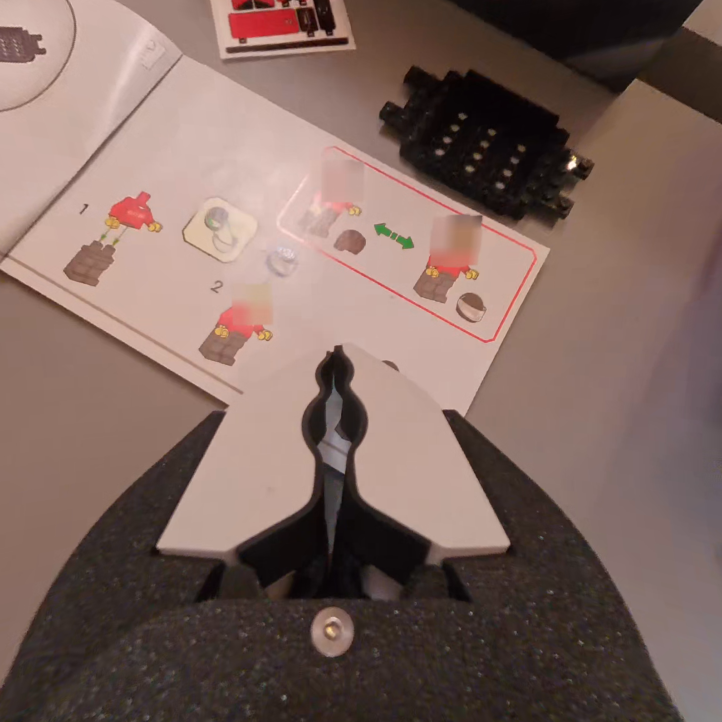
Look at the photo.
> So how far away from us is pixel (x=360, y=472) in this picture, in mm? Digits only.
77
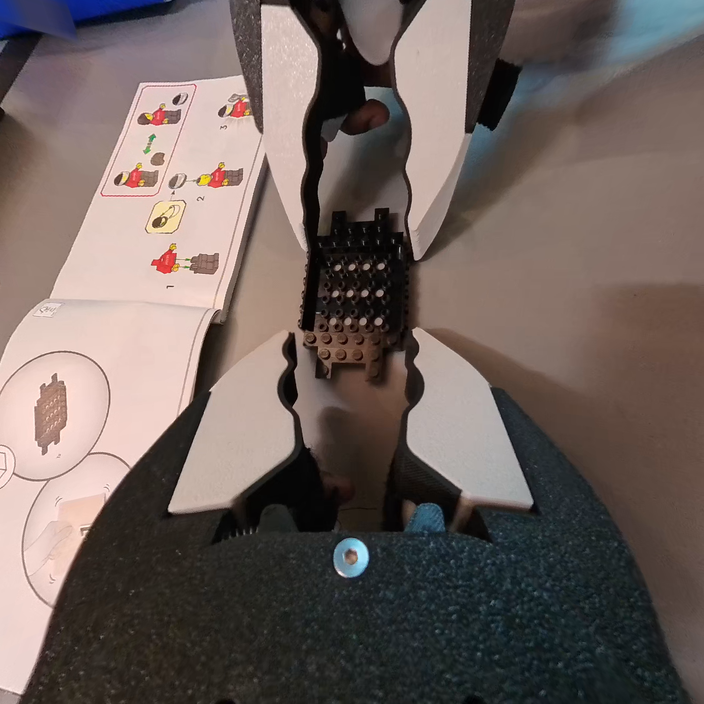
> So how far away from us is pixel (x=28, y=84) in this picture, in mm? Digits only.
279
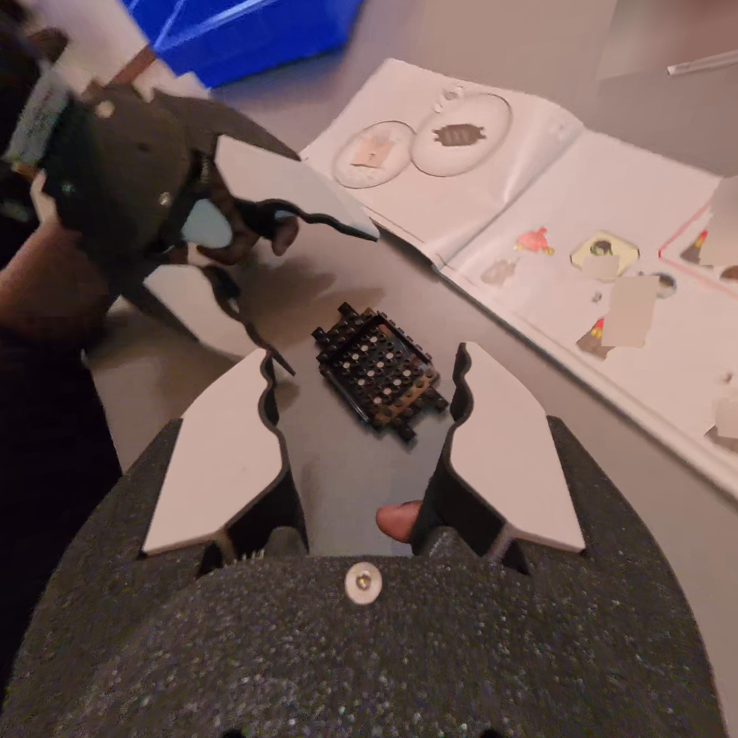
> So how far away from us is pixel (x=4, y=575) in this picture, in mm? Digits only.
165
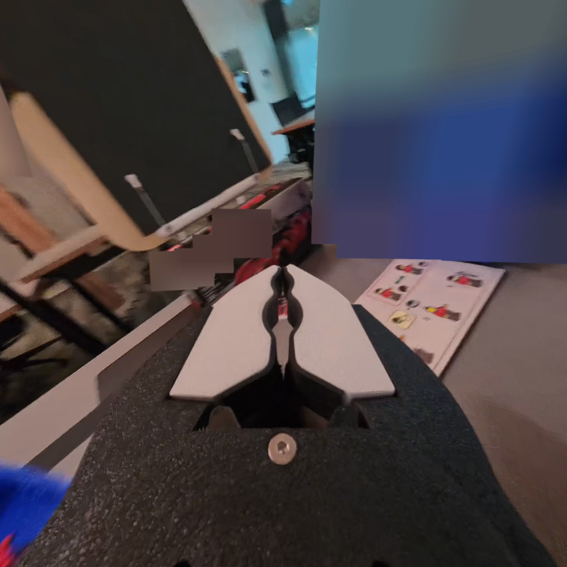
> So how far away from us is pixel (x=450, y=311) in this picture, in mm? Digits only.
270
